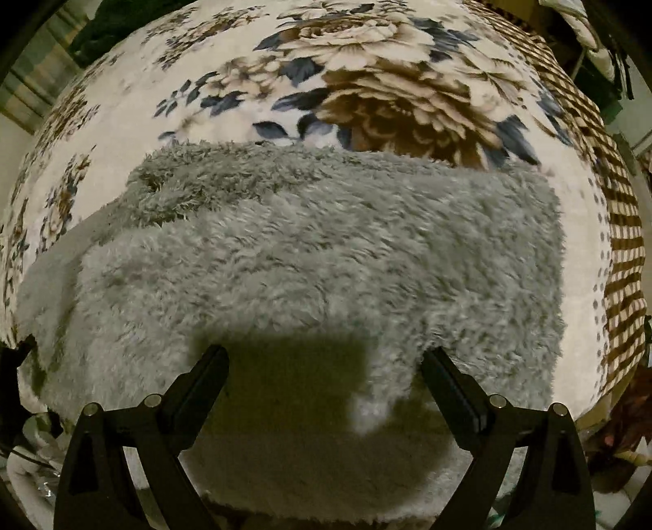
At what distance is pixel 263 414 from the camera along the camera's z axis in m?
0.101

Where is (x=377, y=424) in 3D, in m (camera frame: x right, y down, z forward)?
(0.024, 0.074, 0.098)

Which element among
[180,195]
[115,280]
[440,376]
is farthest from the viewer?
[180,195]

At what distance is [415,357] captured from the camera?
3.94 inches

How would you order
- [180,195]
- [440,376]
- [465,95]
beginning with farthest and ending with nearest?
[465,95]
[180,195]
[440,376]

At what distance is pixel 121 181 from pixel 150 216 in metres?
0.139

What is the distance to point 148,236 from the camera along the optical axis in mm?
109

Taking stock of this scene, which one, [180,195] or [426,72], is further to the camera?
[426,72]

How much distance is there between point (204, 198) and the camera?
141 millimetres

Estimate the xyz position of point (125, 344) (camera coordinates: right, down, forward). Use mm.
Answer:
(-119, 45, 108)

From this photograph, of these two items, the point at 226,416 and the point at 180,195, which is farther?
the point at 180,195

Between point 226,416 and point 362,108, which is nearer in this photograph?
point 226,416

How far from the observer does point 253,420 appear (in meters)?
0.101

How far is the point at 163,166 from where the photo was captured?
0.146 meters

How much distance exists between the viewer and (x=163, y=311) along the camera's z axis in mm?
110

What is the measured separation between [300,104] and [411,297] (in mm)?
193

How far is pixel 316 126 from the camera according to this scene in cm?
18.5

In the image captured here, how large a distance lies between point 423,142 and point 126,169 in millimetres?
304

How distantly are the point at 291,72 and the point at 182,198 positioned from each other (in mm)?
179

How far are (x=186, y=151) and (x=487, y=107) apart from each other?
27.8 centimetres

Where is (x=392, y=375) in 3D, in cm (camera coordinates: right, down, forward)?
(3.0, 4.8, 10.0)

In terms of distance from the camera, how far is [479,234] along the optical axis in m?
0.097

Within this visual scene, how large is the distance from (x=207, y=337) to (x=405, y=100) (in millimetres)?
236
